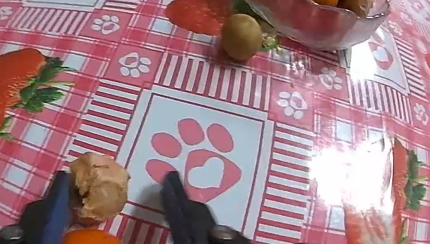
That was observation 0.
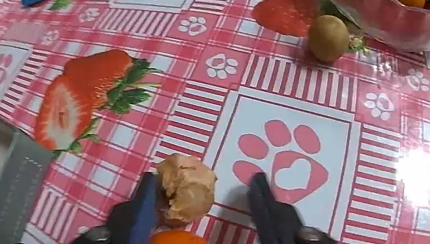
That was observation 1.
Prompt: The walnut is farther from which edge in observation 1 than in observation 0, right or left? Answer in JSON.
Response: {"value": "left"}

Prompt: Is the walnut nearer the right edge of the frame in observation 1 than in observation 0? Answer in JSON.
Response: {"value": "yes"}

